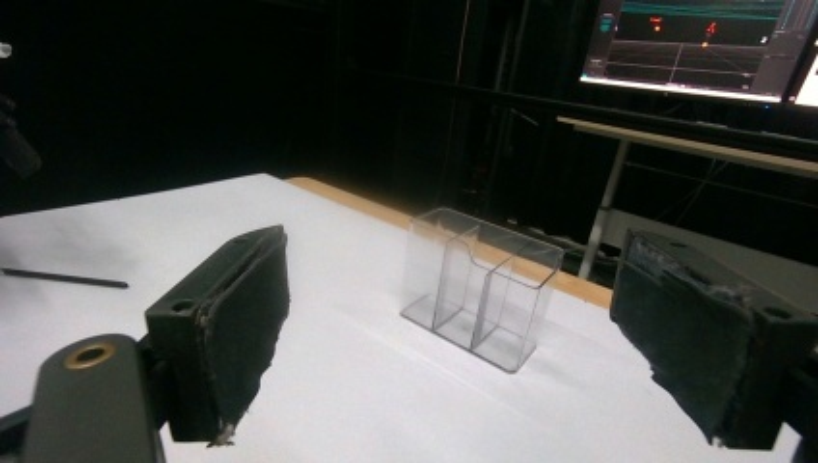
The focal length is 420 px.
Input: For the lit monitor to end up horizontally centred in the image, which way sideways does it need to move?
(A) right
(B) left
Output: (B) left
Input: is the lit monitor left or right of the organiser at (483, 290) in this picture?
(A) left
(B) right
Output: (B) right
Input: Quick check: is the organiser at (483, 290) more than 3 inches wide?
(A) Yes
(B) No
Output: (A) Yes
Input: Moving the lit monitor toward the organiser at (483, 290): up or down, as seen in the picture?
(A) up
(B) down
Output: (B) down
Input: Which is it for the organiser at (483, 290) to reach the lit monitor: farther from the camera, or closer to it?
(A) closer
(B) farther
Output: (B) farther
